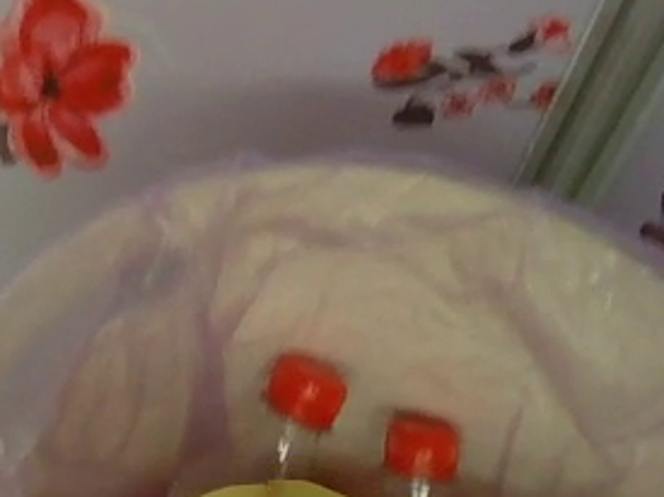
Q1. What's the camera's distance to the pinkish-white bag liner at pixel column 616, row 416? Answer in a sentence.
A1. The camera is separated from the pinkish-white bag liner at pixel column 616, row 416 by 31.2 centimetres.

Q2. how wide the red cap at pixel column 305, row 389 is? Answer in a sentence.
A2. Side to side, the width of the red cap at pixel column 305, row 389 is about 3.2 centimetres.

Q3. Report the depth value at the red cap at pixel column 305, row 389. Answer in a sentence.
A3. The depth of the red cap at pixel column 305, row 389 is 36.6 centimetres.

